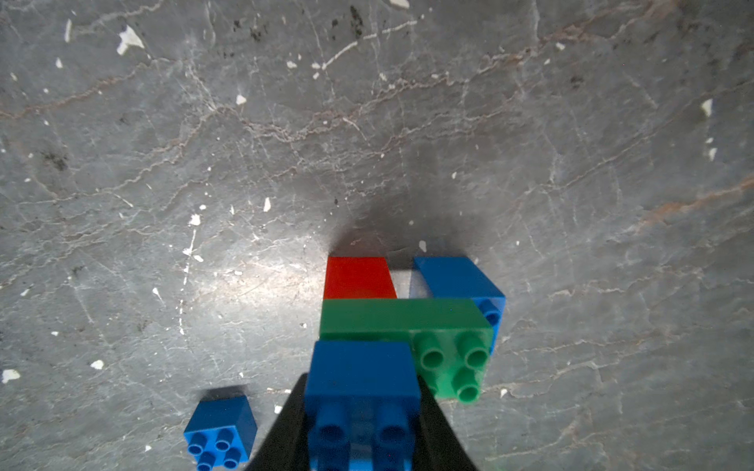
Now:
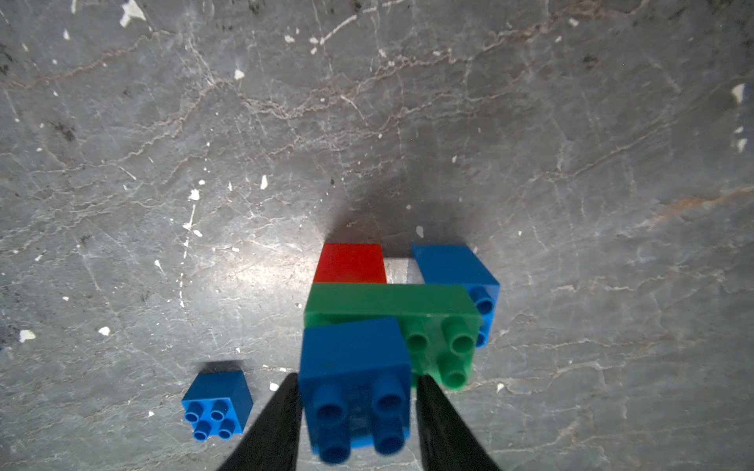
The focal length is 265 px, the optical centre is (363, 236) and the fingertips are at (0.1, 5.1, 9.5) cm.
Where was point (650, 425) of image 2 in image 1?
[643, 418]
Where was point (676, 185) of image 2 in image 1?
[657, 192]
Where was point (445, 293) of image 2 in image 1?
[456, 308]
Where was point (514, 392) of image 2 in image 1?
[516, 396]
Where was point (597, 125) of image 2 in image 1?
[585, 140]
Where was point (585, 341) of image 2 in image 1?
[581, 342]
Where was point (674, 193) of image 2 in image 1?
[655, 199]
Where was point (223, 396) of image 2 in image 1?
[227, 424]
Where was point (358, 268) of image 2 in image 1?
[366, 284]
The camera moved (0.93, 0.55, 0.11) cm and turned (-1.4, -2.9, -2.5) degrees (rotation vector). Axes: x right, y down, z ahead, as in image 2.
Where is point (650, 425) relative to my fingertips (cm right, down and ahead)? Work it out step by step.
Match in image 1: (643, 418)
Lens distortion: small
Corrected for the turn = (643, 418) rotated by (1.4, 2.9, 2.5) degrees = (659, 431)
Parallax in x = 659 − 650 = 9 px, too small to triangulate
Depth ≈ 19.9 cm
Right of the camera ≈ 21.7 cm
Down from the camera ≈ 13.3 cm
Offset = (right, down, depth) − fingertips = (21.7, 13.3, 19.9) − (0.1, 5.1, 9.5) = (21.6, 8.2, 10.4) cm
Is that point where the fingertips would close? no
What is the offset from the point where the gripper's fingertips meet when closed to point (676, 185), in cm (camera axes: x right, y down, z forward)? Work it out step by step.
Match in image 1: (657, 192)
Lens distortion: small
Corrected for the turn = (657, 192) rotated by (1.4, 2.9, 2.5) degrees = (692, 196)
Parallax in x = 692 − 676 = 16 px
Pixels from centre = 692 − 363 = 329 px
Depth = (focal length × move right − pixels from centre × move ahead) / parallax = (265 × 0.93 − 329 × 0.11) / 16 = (246.45 − 36.19) / 16 = 210.26 / 16 = 13.1 cm
Right of the camera ≈ 15.6 cm
Down from the camera ≈ -2.3 cm
Offset = (right, down, depth) − fingertips = (15.6, -2.3, 13.1) − (0.1, 5.1, 9.5) = (15.5, -7.4, 3.6) cm
Is that point where the fingertips would close? no
